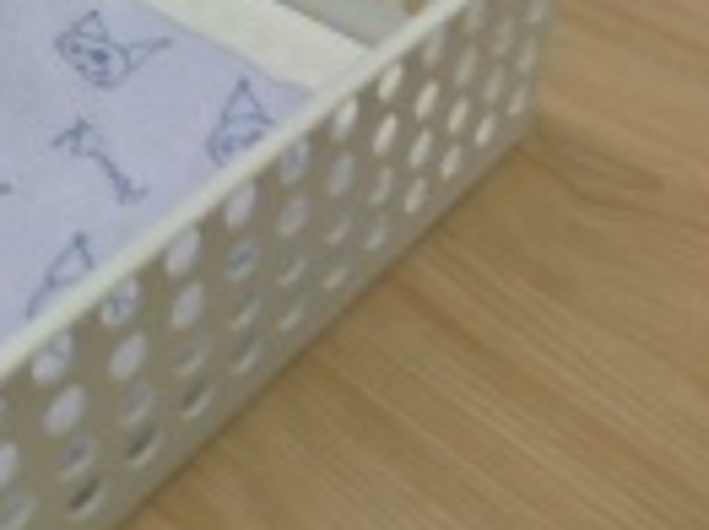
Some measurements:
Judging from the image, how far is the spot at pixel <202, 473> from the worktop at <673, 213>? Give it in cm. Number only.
13.8
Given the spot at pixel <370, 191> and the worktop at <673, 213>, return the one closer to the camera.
spot at pixel <370, 191>
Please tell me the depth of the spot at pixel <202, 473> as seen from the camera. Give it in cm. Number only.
25.5
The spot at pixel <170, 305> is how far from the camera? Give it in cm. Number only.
20.7
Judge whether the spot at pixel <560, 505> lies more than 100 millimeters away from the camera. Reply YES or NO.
YES
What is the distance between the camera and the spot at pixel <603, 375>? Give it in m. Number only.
0.273
